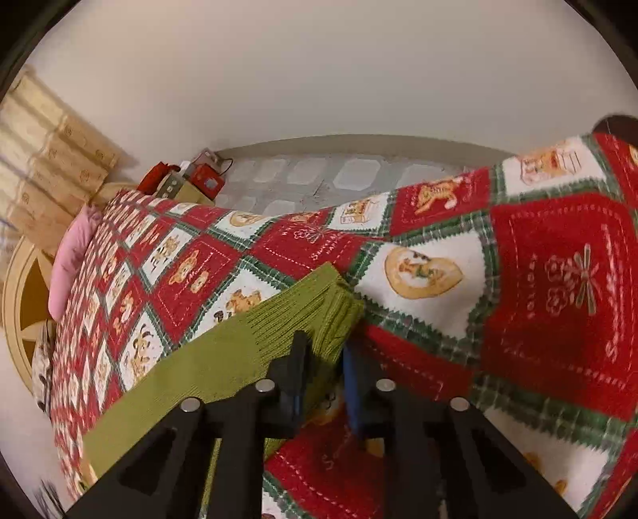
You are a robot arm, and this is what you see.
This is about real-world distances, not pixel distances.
d(the spot at pixel column 193, row 137, the spot at pixel column 368, row 164): 1286 mm
viewer distance to the spot at pixel column 216, row 146: 1497 mm
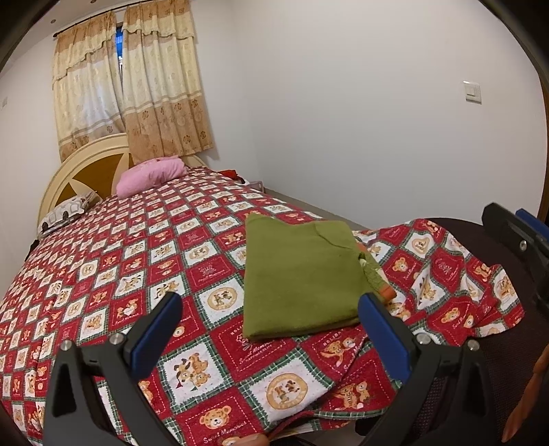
d(the spot at pixel column 416, row 321, the spot at pixel column 156, row 299): 427 mm
viewer distance to the spot at pixel column 416, row 321: 210 mm
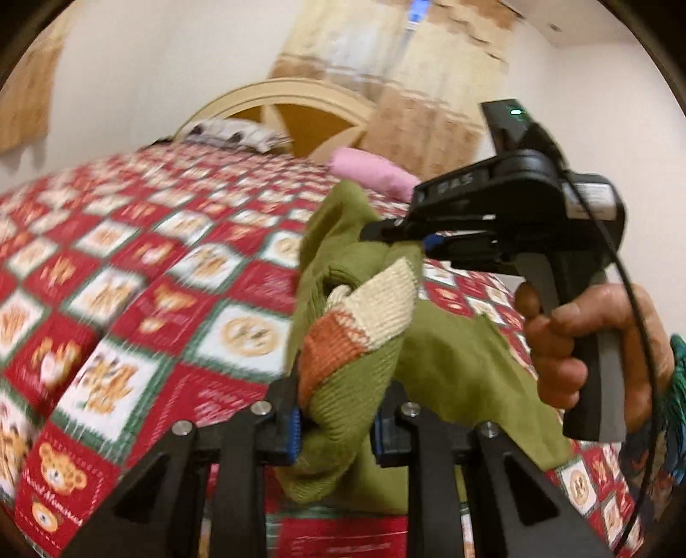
d(the spot at pixel column 399, row 402, the spot at pixel column 389, row 139): 1717 mm
viewer distance to the spot at pixel column 389, row 139: 1435 mm
